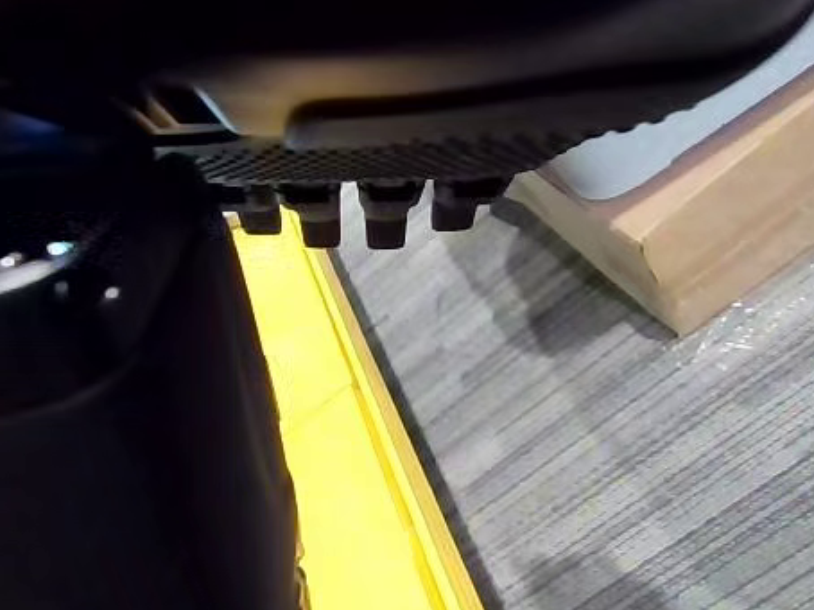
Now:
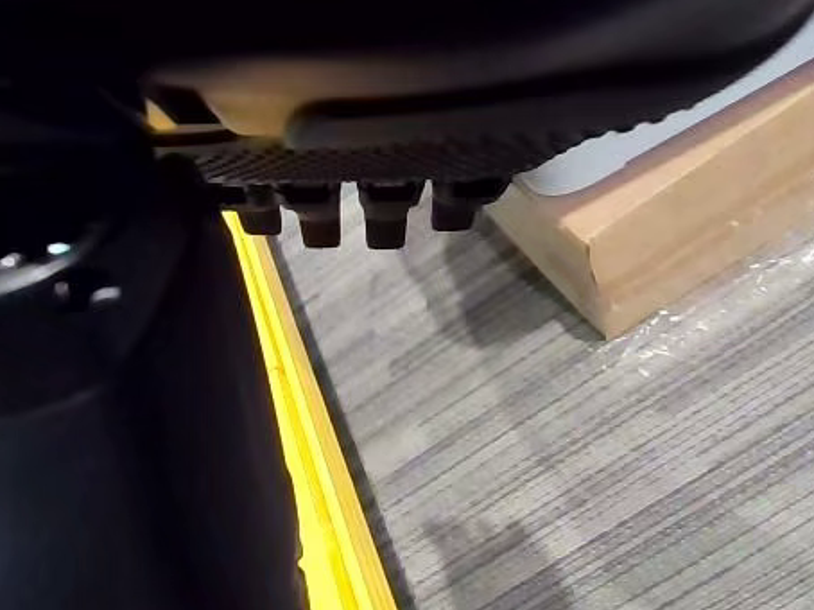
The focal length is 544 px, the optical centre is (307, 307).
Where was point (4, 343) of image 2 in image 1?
on the gripper
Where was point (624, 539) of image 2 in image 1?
[714, 536]
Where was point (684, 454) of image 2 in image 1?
[770, 447]
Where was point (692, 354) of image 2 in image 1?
[771, 344]
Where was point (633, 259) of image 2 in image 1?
[694, 254]
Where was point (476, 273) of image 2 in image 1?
[540, 282]
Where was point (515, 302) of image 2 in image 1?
[581, 307]
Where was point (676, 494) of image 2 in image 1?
[765, 488]
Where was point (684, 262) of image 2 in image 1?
[750, 253]
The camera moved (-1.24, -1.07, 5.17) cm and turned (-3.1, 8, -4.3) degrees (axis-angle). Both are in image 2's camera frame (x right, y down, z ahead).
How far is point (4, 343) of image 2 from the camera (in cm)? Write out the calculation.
Match in image 1: it moves with the camera, so can't triangulate
Estimated depth: about 4.2 cm
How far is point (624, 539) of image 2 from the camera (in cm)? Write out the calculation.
Match in image 1: (714, 536)
Lens distortion: small
With the camera's turn undone = (714, 536) rotated by (3.1, -8, 4.3) degrees = (585, 509)
Shift in x = 585 - 624 = -39 px
Pixels from centre = 585 - 307 = 278 px
Depth = (focal length * move right - pixels from centre * move ahead) / shift = (544 * (-1.24) - 278 * 5.17) / (-39) = (-674.56 - 1437.26) / (-39) = -2111.82 / (-39) = 54.1 cm
